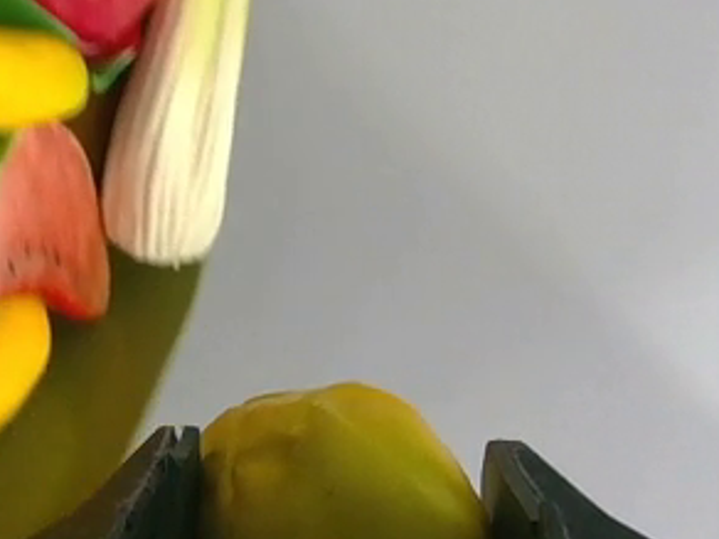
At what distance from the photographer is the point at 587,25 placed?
0.47 metres

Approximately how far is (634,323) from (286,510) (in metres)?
0.53

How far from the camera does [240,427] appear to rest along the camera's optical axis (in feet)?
0.44

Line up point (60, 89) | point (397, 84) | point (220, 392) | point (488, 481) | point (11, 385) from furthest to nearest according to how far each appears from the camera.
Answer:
point (220, 392) → point (397, 84) → point (11, 385) → point (60, 89) → point (488, 481)

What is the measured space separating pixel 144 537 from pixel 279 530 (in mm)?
23

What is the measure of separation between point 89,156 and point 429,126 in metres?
0.20

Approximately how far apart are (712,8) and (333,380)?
367mm

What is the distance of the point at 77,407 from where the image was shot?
0.38m

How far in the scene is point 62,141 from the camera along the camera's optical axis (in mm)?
346

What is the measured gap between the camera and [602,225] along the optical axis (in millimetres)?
564

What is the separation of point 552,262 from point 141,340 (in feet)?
0.92

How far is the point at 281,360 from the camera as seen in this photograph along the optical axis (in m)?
0.69

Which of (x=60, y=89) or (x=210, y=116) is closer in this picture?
(x=60, y=89)

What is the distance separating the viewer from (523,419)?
71.1 cm

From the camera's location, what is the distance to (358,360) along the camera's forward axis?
2.238 feet

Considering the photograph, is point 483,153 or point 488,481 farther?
point 483,153

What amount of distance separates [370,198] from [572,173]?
0.12 metres

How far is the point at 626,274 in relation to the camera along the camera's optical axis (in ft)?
1.94

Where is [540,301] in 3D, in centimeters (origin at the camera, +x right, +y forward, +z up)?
(11.5, 61.6, -2.1)

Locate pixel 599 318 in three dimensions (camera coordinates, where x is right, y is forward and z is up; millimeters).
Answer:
(155, 621, -32)

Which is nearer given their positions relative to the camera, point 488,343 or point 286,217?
point 286,217

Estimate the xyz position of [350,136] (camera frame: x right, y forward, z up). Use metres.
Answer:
(-0.005, 0.539, 0.073)

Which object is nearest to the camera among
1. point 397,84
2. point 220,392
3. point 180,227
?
point 180,227
